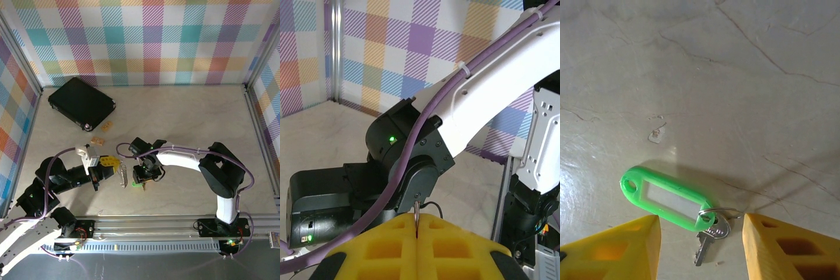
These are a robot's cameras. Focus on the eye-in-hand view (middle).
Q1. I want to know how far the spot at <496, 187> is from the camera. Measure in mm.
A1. 638 mm

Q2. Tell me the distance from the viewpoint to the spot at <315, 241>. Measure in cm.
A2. 20 cm

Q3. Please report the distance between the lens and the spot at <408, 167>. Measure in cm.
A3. 19 cm

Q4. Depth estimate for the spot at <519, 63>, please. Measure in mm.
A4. 215 mm

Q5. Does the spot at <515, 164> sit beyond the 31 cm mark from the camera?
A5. Yes

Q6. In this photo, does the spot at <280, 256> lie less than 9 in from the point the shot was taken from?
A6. No

